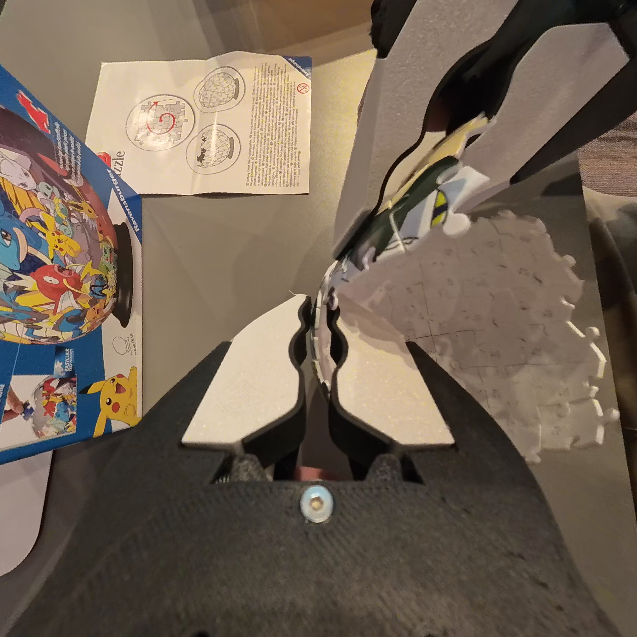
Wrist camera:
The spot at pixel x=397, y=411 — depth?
It's 7.0 cm away.
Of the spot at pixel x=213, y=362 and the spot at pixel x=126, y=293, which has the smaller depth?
The spot at pixel x=213, y=362 is nearer.
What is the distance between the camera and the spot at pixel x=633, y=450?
It's roughly 20.8 cm from the lens.
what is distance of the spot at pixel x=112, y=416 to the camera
Somewhere near 17.1 cm.
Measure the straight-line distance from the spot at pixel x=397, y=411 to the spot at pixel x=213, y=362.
Around 5.8 cm.
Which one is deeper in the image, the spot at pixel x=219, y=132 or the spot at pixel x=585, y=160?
Farther: the spot at pixel x=585, y=160
